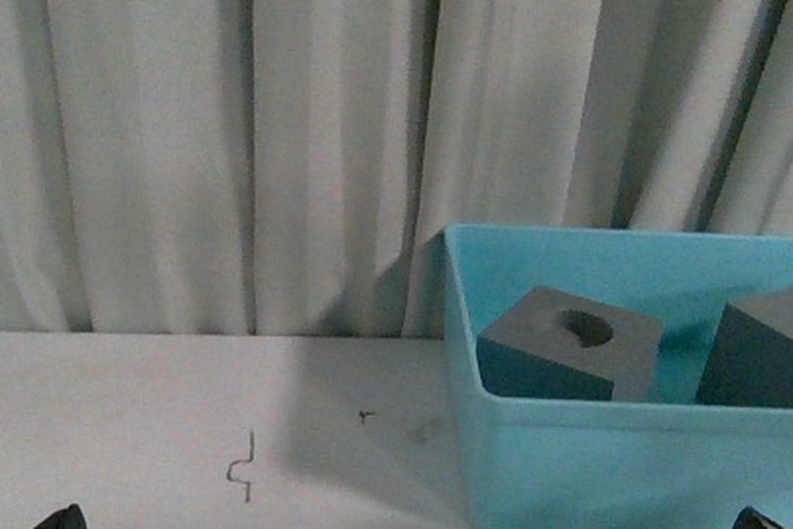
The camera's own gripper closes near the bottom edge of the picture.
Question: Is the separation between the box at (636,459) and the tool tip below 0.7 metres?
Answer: Yes

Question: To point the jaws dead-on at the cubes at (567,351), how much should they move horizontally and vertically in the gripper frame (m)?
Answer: Right: 0.142 metres and down: 0.169 metres

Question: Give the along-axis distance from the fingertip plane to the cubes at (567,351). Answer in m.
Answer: 0.336 metres

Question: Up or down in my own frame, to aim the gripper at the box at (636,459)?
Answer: Down

